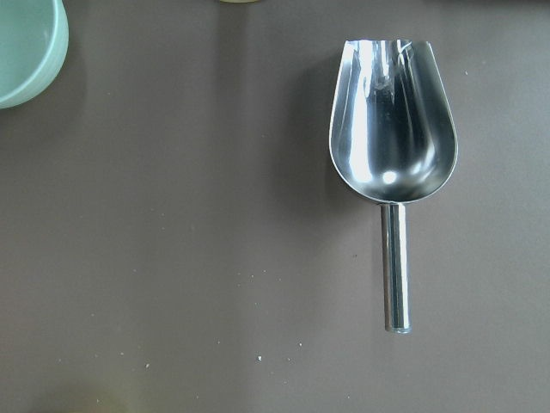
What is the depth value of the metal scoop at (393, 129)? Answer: 320mm
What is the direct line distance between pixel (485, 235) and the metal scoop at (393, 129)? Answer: 124mm
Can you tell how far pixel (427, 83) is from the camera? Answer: 314mm
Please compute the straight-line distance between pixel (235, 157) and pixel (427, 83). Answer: 168mm
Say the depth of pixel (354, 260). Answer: 342mm
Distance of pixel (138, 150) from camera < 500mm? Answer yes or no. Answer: yes
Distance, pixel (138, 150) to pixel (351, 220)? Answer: 195mm
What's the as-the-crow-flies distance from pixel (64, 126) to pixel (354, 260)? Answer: 278mm
